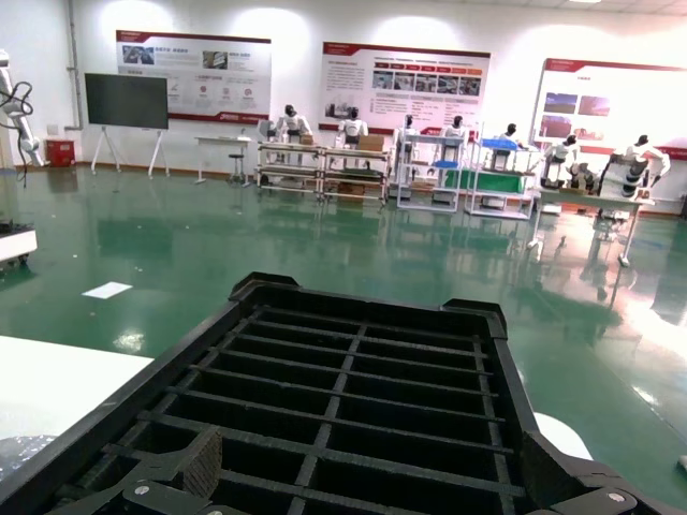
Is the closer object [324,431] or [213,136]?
[324,431]

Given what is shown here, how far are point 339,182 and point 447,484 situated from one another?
6.040 m

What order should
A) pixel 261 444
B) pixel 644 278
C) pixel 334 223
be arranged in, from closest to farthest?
pixel 261 444 < pixel 644 278 < pixel 334 223

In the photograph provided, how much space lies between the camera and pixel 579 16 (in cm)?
592.2

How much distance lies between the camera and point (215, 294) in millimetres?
2794

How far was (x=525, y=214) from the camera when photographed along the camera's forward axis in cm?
618.8

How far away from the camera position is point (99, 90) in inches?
260.89

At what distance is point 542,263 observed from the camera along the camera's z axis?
4194 millimetres

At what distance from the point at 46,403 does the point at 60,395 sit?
0.019 m

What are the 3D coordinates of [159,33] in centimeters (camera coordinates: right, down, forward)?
(-283.9, -345.5, 634.2)

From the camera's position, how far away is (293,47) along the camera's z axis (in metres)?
6.327

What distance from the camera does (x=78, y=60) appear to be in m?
6.611

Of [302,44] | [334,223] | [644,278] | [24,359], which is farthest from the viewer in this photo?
[302,44]

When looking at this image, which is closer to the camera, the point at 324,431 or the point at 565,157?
the point at 324,431

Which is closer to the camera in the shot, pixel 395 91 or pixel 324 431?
pixel 324 431

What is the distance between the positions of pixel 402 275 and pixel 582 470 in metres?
3.391

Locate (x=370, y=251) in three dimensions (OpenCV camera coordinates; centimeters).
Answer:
(24.1, -8.4, 405.0)

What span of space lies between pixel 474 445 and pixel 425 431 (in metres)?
0.053

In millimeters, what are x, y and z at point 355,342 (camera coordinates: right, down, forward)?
(11, 92, 471)

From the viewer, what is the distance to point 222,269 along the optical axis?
128.78 inches

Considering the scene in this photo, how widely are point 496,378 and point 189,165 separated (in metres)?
7.274

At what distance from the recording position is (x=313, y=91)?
255.72 inches

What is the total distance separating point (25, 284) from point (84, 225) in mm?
1558
